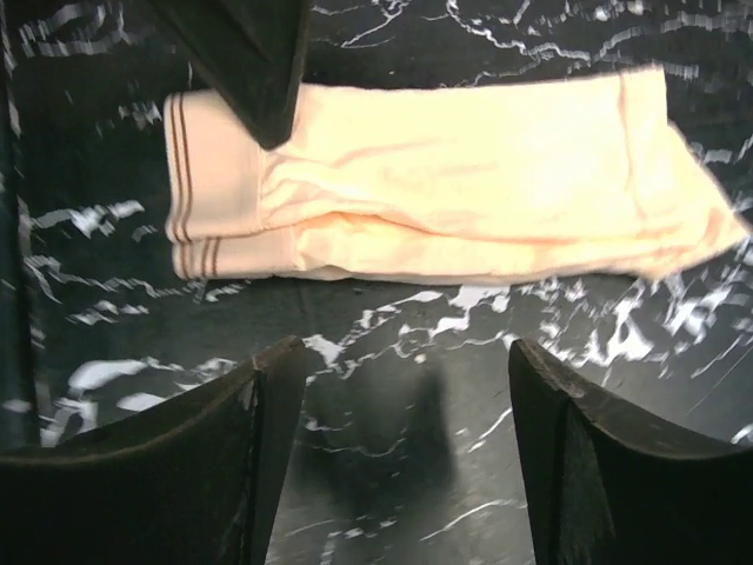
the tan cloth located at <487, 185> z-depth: 22.0 cm
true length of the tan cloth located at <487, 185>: 23.9 cm
